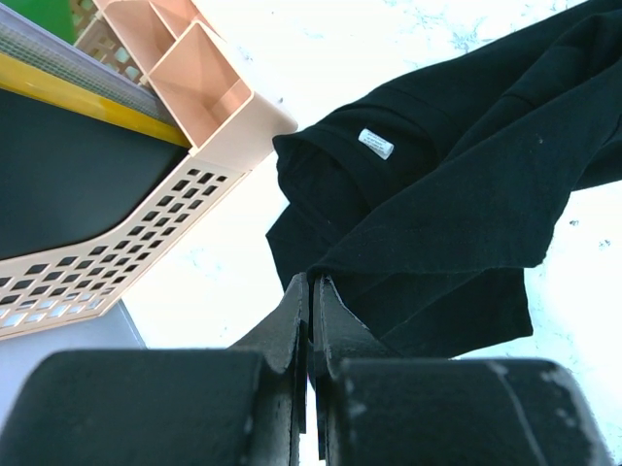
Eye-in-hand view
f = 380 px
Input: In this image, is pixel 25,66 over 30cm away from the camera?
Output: no
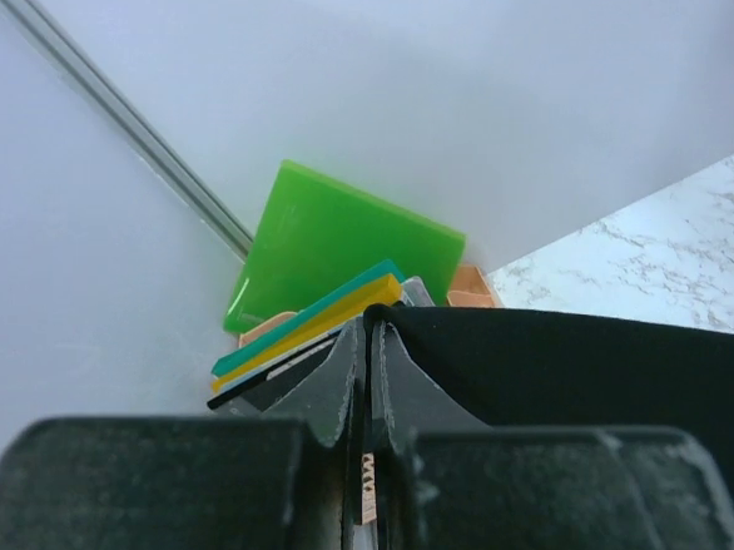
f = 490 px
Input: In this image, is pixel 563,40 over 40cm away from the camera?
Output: yes
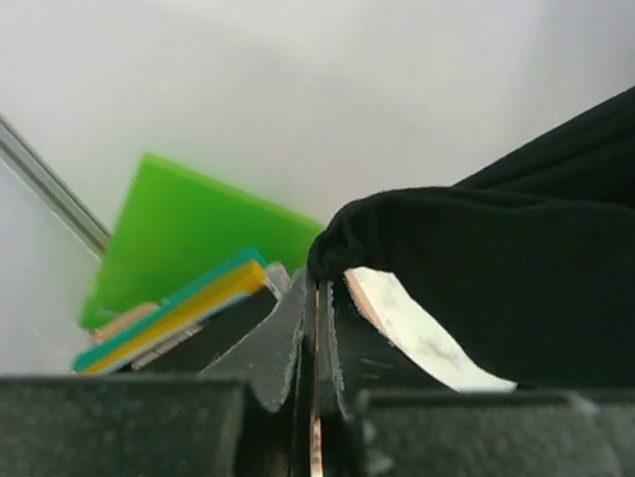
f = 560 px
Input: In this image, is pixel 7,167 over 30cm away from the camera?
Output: yes
